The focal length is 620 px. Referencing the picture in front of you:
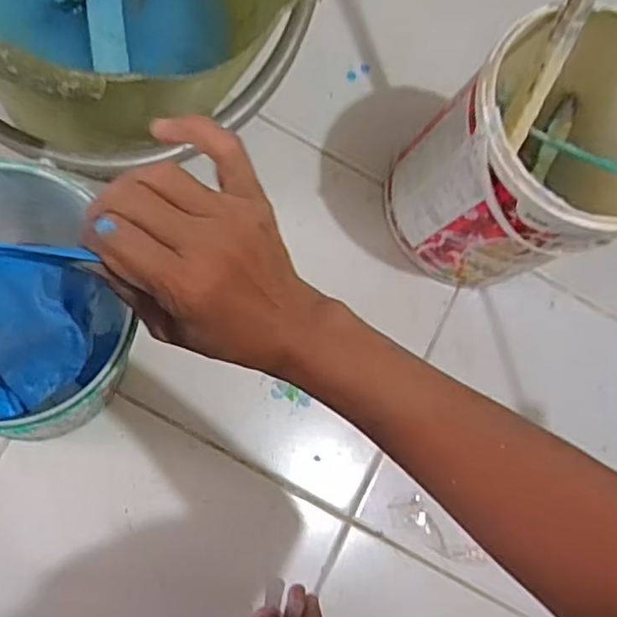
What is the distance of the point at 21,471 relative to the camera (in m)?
0.52

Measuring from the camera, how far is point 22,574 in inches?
19.49

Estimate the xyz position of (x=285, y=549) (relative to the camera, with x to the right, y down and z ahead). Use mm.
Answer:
(-24, 229, 580)

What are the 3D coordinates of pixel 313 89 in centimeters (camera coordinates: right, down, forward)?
(-0.2, -23.1, 70.8)

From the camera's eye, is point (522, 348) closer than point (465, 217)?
No

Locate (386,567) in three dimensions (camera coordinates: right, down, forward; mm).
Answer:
(71, 249, 604)

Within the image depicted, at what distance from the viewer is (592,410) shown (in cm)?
72.0

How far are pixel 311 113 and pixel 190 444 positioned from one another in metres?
0.37

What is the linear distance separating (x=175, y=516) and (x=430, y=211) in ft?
1.20

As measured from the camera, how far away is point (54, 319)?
30.8 cm

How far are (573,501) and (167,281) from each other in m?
0.20

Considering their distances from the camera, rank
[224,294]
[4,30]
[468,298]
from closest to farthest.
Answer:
1. [224,294]
2. [4,30]
3. [468,298]

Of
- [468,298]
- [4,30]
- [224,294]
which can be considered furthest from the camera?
[468,298]

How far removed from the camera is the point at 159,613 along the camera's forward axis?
1.750ft

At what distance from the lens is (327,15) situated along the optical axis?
0.73 meters

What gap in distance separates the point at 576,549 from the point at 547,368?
436 millimetres

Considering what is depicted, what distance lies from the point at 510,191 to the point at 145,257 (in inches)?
13.66

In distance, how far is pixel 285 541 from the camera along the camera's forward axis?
1.910 ft

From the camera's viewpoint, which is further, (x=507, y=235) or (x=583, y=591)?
(x=507, y=235)

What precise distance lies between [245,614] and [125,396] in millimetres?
228

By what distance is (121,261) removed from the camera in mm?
258

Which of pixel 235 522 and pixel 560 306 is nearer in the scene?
pixel 235 522

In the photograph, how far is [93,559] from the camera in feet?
1.71
